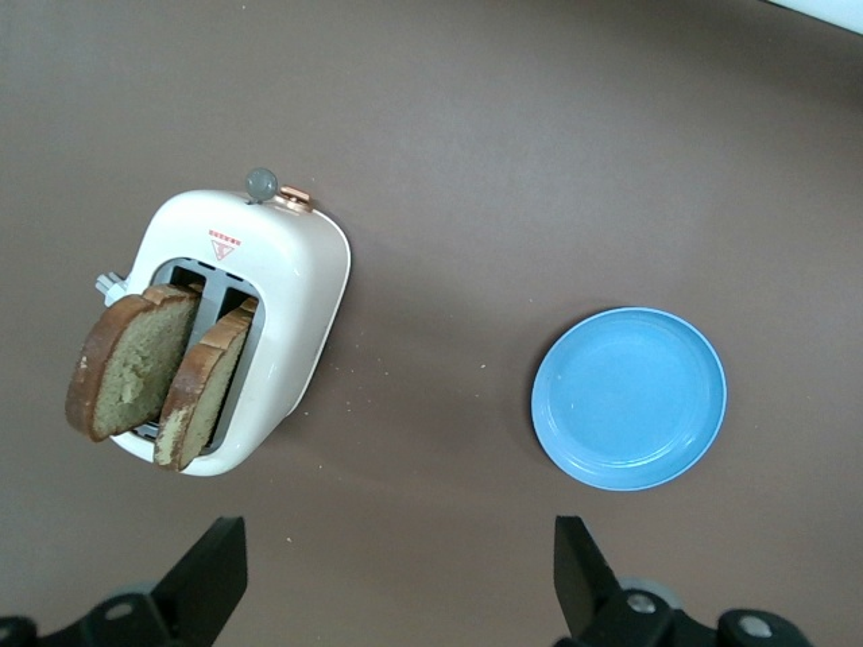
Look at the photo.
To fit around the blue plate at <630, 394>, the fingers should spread 19.9 cm.
